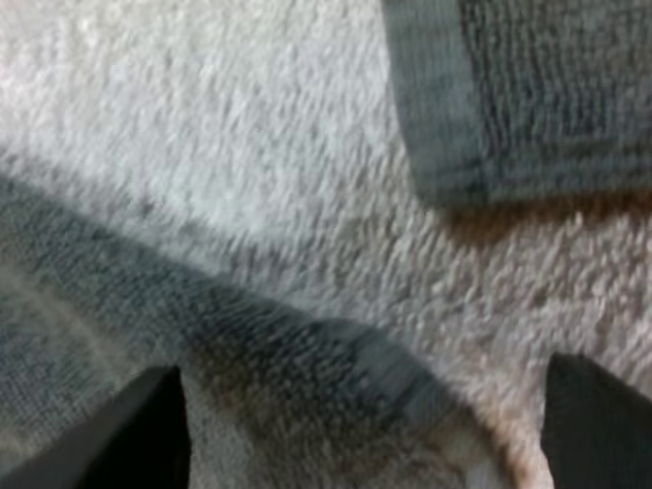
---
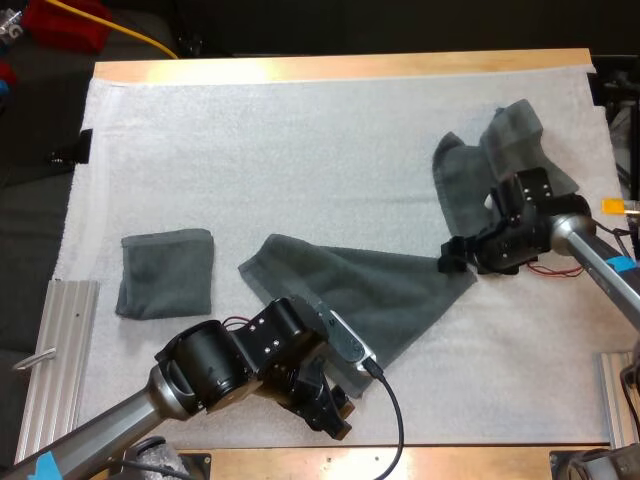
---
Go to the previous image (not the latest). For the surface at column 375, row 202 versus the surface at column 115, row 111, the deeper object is the surface at column 115, row 111.
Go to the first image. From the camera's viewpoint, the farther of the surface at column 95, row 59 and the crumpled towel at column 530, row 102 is the surface at column 95, row 59.
